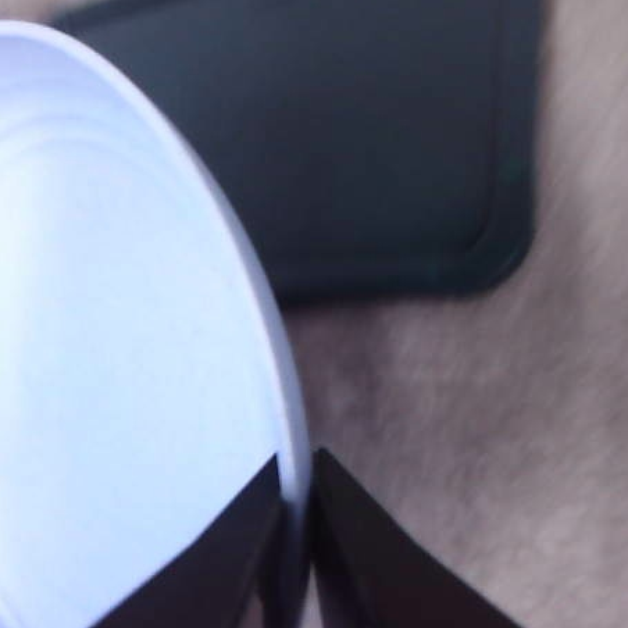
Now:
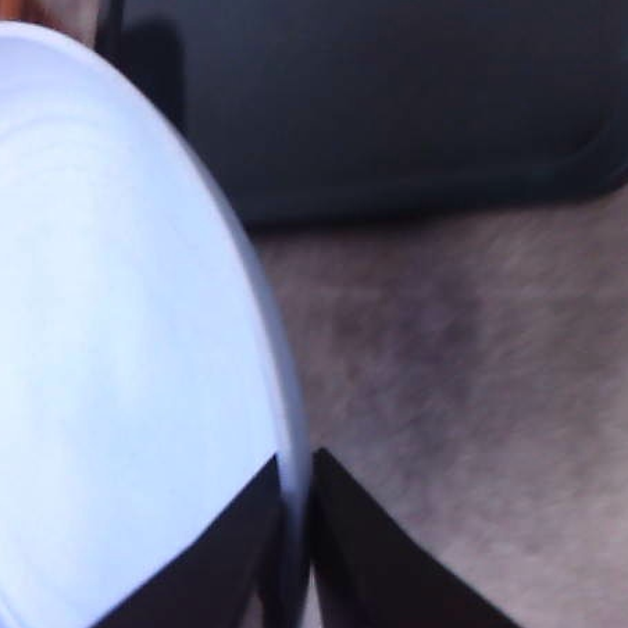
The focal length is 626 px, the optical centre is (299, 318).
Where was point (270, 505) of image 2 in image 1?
on the gripper
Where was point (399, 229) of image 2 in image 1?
[309, 313]
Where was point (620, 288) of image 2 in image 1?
[493, 375]
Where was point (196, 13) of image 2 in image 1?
hidden
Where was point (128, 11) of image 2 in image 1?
hidden
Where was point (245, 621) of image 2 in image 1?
on the gripper
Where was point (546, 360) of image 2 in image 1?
[432, 437]
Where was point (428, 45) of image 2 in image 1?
[340, 156]
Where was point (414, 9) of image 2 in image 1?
[330, 124]
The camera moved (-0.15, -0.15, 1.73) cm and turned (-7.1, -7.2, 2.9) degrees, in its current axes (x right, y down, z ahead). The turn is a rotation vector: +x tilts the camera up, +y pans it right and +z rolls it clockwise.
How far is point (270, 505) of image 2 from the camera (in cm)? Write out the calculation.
Match in image 1: it moves with the camera, so can't triangulate
Depth ~ 9.6 cm
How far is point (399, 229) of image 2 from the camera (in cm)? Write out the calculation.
Match in image 1: (309, 313)
Lens distortion: small
With the camera's turn undone = (309, 313) rotated by (7.1, 7.2, -2.9) degrees = (387, 232)
Disparity in x = 387 - 399 = -12 px
Pixels from centre = 387 - 299 = 88 px
Depth = (focal length * move right - pixels from centre * move ahead) / disparity = (626 * (-0.15) - 88 * 1.73) / (-12) = (-93.9 - 152.24) / (-12) = -246.14 / (-12) = 20.5 cm
